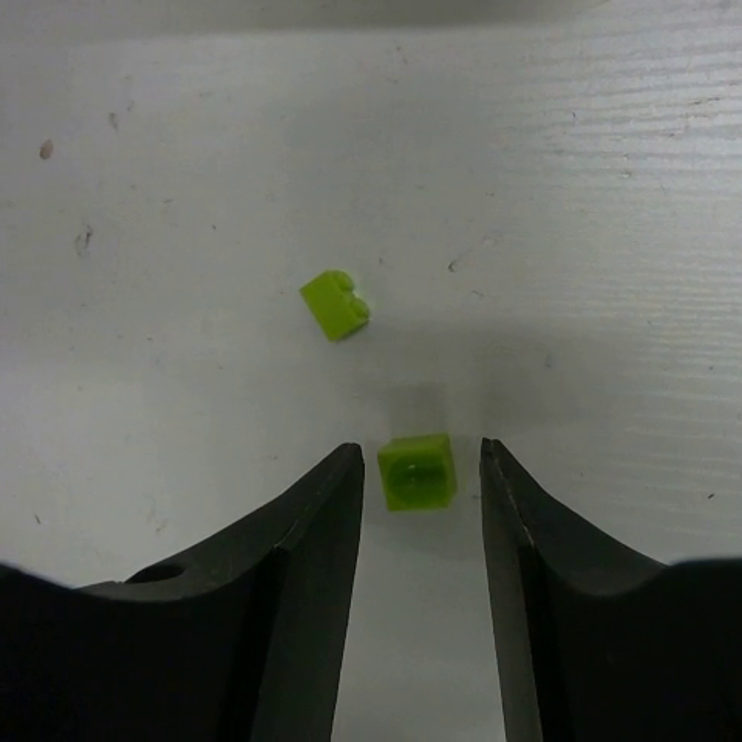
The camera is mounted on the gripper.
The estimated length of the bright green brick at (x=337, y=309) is 17 millimeters.
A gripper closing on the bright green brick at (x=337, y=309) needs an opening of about 11 millimeters.
